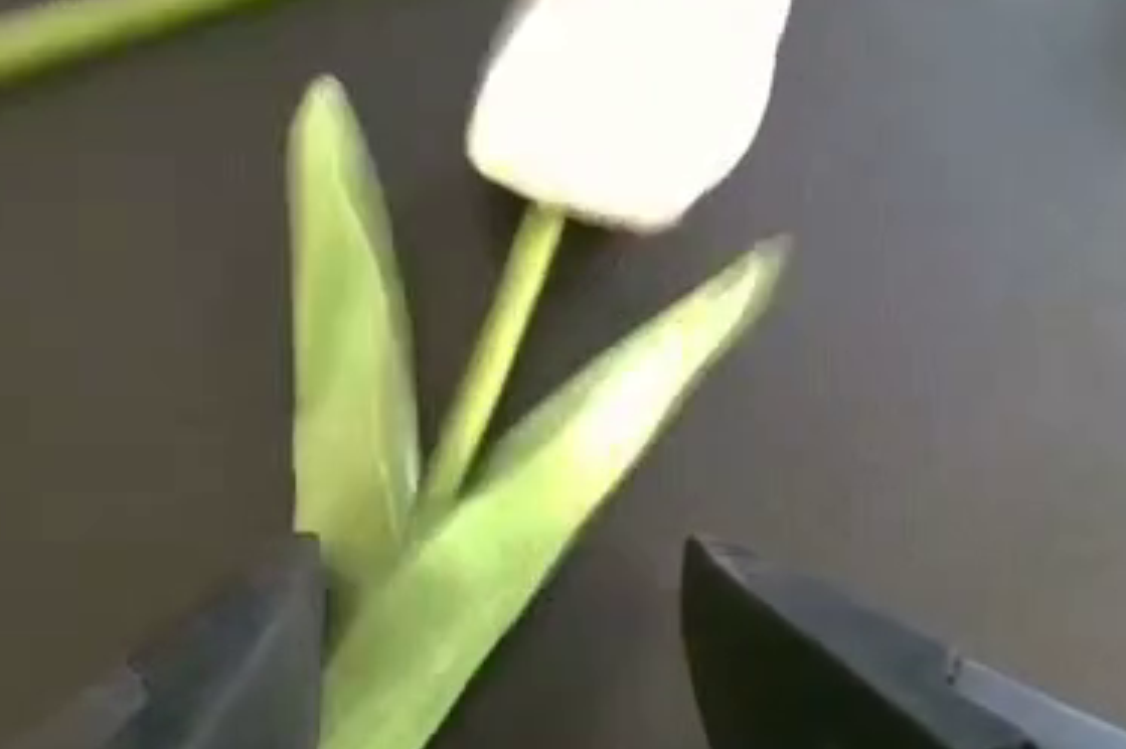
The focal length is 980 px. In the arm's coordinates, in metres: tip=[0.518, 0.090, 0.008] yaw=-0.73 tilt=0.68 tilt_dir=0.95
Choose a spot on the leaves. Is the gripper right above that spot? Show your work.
Leaves: pixel (463, 575)
Going straight down, the gripper lands at: (527, 588)
Gap right in the image ≈ -0.007 m
Gap up in the image ≈ 0.002 m
Image right, in the arm's axes = (cos(yaw), sin(yaw)) = (cos(-0.73), sin(-0.73)) = (0.745, -0.667)
Image up, in the arm's axes = (-sin(yaw), cos(yaw)) = (0.667, 0.745)
Move = gap right × image right + gap up × image up = -0.007 × (0.745, -0.667) + 0.002 × (0.667, 0.745) = (-0.004, 0.006) m
Target = tip + move = (0.518, 0.090) + (-0.004, 0.006) = (0.514, 0.096) m
Distance to move = √((-0.004)² + 0.006²) = 0.007 m
Lined up (within 0.02 m)? 0.007 < 0.02, so yes
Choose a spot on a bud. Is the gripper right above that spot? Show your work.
Bud: pixel (644, 28)
Going straight down, the gripper lands at: (527, 588)
Gap right in the image ≈ 0.015 m
Gap up in the image ≈ 0.061 m
Image right, in the arm's axes = (cos(yaw), sin(yaw)) = (cos(-0.73), sin(-0.73)) = (0.745, -0.667)
Image up, in the arm's axes = (-sin(yaw), cos(yaw)) = (0.667, 0.745)
Move = gap right × image right + gap up × image up = 0.015 × (0.745, -0.667) + 0.061 × (0.667, 0.745) = (0.052, 0.035) m
Target = tip + move = (0.518, 0.090) + (0.052, 0.035) = (0.570, 0.125) m
Distance to move = √(0.052² + 0.035²) = 0.063 m
Lined up (within 0.02 m)? 0.063 ≥ 0.02, so no
